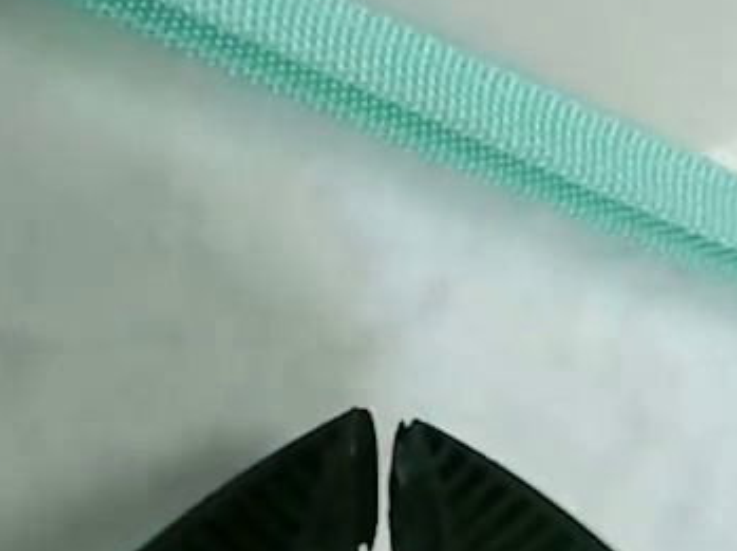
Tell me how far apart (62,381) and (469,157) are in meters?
0.073

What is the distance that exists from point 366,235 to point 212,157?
0.088ft

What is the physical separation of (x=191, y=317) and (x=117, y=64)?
0.040 m

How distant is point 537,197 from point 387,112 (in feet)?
0.094

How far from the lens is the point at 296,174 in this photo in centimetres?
15.5

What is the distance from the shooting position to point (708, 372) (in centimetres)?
15.8

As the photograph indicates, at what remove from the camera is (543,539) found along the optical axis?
0.104 m

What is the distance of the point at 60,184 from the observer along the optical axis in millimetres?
151

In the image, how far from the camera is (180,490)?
14.9cm

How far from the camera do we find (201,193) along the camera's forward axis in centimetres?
15.3

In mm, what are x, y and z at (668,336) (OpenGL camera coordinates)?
(51, -10, -157)

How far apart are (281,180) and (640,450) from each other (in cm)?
7.5

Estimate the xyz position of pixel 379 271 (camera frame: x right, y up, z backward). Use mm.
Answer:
(2, 1, -155)

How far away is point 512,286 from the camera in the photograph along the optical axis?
155 millimetres

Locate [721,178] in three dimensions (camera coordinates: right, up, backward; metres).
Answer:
(0.060, 0.017, -0.158)

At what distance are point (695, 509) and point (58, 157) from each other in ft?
0.390

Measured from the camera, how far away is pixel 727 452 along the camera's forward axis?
159mm

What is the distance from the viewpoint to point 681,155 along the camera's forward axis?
158mm
